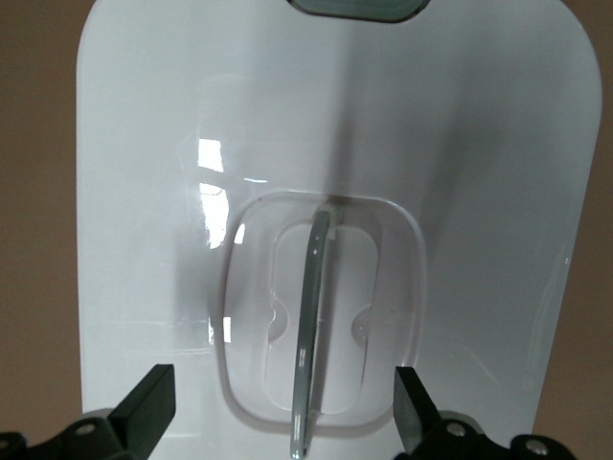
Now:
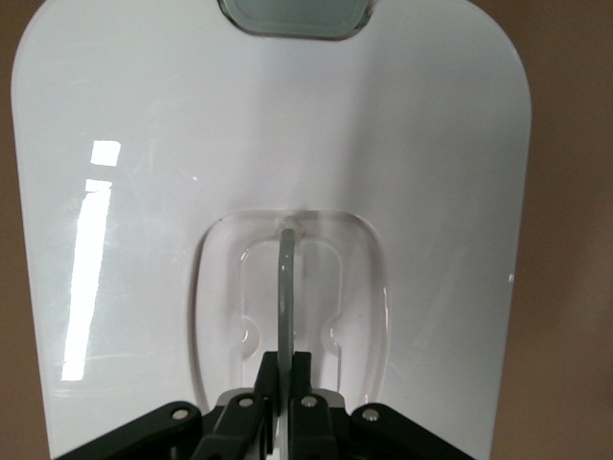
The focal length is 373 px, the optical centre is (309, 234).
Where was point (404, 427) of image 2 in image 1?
on the gripper
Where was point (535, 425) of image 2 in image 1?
out of view
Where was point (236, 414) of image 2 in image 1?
on the gripper
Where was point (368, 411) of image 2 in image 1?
on the gripper
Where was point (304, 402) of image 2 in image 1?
on the gripper
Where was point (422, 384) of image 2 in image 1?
out of view
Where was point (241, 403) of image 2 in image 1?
on the gripper
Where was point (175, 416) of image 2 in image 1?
on the gripper
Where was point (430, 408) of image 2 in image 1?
out of view
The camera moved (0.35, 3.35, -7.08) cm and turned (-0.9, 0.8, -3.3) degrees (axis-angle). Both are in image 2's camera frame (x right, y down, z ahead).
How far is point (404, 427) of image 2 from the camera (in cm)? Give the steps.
Same point in image 1: it moves with the camera, so can't triangulate
Estimated depth ≈ 10.3 cm
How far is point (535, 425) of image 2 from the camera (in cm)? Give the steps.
Same point in image 1: out of view, so can't triangulate
Estimated depth ≈ 43.8 cm
